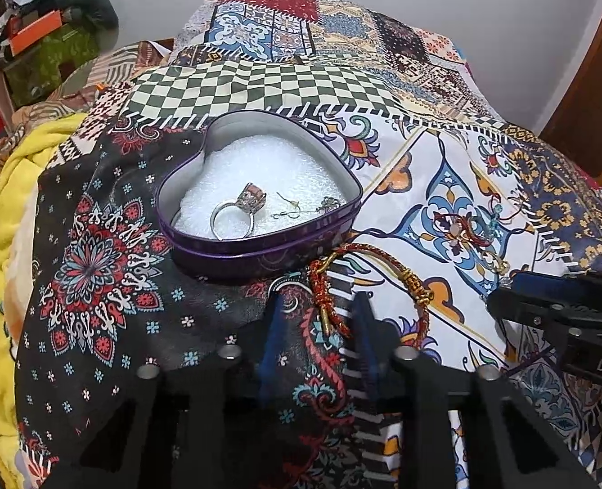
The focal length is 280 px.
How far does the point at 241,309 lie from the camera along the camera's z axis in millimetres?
124

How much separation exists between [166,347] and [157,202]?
64 millimetres

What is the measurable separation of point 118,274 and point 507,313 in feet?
0.703

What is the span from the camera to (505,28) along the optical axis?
2.938 ft

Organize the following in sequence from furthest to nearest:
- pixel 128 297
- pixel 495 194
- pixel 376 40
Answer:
pixel 376 40 > pixel 495 194 > pixel 128 297

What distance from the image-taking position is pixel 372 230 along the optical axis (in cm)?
16.0

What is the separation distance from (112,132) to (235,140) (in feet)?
0.324

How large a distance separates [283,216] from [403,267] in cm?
6.8

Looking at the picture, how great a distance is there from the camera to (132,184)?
5.97 inches

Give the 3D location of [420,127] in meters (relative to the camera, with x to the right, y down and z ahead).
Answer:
(0.098, -0.096, 0.198)

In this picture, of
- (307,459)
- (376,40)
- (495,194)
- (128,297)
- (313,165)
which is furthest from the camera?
(376,40)

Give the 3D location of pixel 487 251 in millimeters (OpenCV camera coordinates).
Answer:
(134, 7, 168)

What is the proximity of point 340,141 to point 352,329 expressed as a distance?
12.9 cm

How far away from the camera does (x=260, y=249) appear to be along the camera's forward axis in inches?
4.59

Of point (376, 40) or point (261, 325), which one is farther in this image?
point (376, 40)

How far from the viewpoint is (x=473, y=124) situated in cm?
21.8

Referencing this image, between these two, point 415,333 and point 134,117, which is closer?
point 415,333

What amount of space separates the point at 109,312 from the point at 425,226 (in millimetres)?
195

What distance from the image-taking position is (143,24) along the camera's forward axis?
93.2 centimetres

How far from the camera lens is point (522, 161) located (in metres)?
0.216

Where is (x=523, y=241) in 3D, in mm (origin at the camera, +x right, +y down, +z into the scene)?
(185, 0, 177)

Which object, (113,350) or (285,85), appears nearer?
(113,350)

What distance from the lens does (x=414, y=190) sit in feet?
0.589
